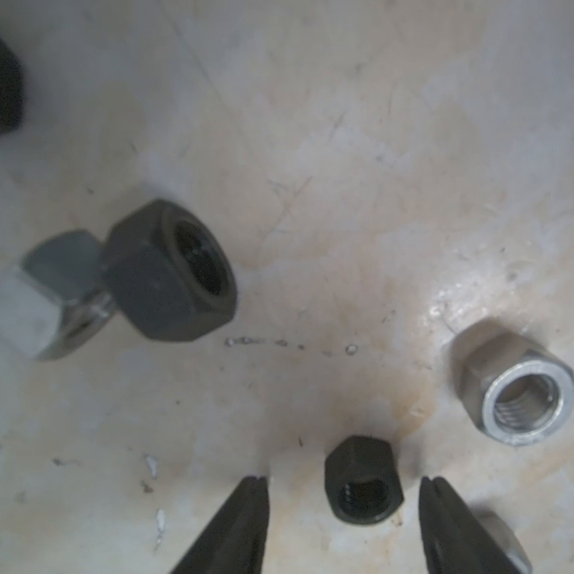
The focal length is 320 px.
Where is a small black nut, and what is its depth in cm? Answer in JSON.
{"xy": [364, 480], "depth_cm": 9.2}
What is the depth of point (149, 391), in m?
0.085
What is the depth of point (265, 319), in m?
0.079
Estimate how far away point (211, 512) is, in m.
0.100
